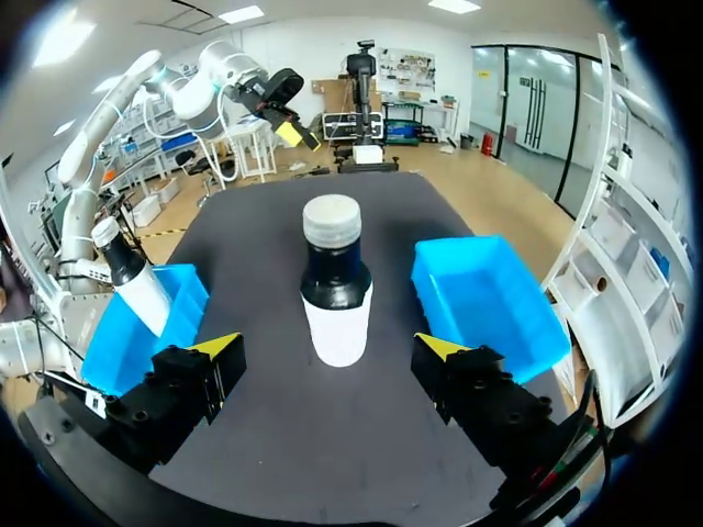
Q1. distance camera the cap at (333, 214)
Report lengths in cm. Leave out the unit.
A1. 15.1

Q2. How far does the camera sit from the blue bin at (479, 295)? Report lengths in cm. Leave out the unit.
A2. 31.4

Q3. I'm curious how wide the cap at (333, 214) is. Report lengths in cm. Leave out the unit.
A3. 3.8

